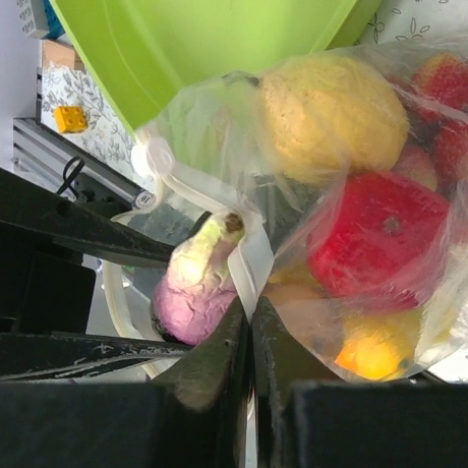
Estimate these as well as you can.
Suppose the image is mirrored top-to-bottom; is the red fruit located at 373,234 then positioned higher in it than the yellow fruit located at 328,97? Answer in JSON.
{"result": "yes"}
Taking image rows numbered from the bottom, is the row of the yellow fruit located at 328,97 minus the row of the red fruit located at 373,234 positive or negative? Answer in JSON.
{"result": "positive"}
